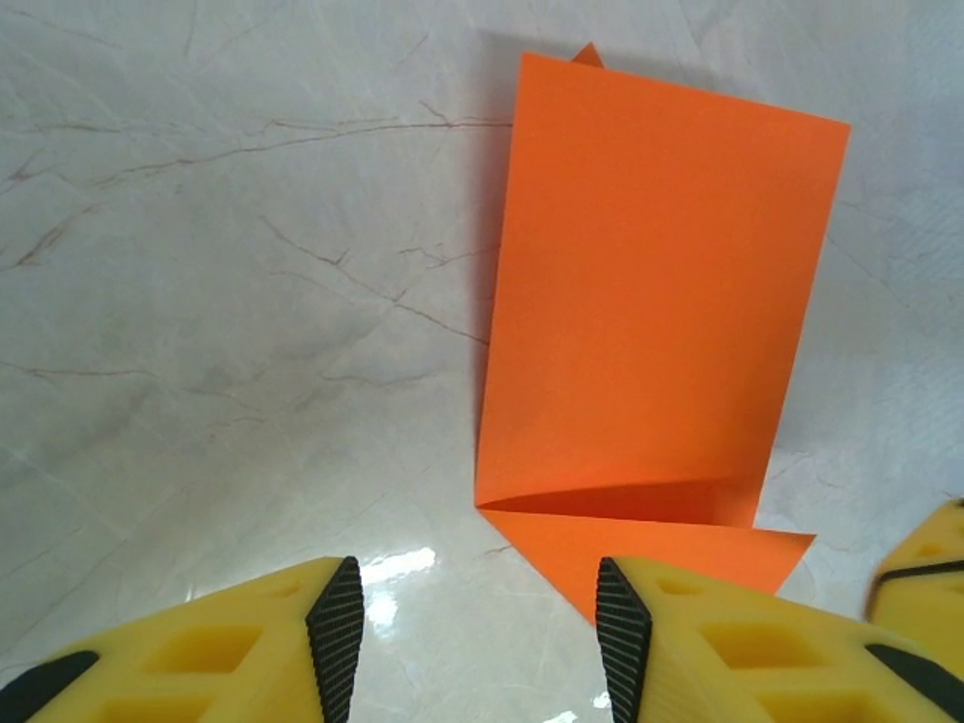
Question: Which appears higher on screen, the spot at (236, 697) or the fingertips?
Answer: the fingertips

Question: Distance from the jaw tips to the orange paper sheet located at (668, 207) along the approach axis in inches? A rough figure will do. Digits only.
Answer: 3

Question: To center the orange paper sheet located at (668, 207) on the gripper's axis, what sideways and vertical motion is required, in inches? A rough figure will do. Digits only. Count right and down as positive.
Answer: [2, -2]

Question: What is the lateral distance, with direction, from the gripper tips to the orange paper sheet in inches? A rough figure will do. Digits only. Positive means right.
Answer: 2

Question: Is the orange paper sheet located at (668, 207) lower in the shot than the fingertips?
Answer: no

